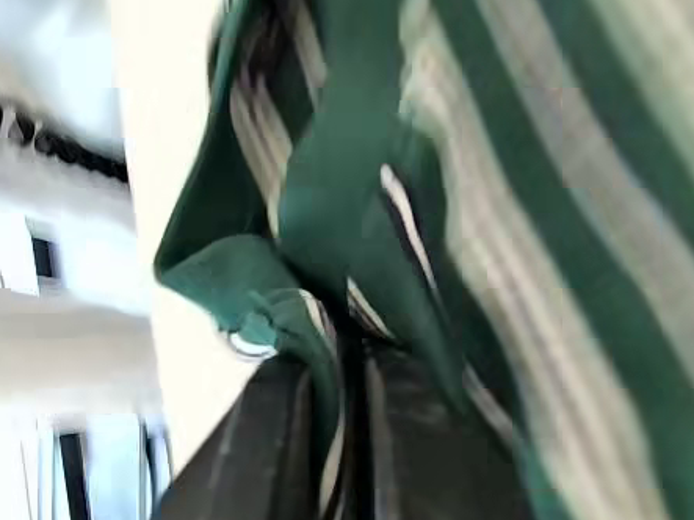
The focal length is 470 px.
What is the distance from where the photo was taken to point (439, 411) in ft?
0.212

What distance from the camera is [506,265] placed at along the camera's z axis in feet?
0.268

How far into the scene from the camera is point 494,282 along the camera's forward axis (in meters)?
0.082

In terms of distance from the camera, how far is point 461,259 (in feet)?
0.276

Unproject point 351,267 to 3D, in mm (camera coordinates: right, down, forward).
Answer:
(1, 1, 91)

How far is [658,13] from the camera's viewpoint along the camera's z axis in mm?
88

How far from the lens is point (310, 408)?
0.073 meters

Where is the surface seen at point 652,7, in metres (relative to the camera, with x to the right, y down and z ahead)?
(0.055, -0.045, 0.088)

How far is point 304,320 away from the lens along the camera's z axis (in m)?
0.082

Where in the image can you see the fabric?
(331, 231)

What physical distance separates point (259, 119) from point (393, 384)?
72 mm

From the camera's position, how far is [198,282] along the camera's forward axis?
4.18 inches
